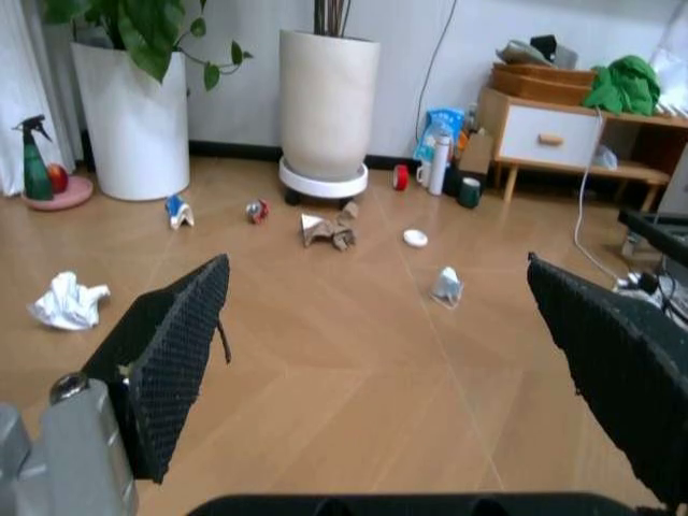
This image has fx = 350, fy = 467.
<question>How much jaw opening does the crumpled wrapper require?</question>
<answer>8 cm</answer>
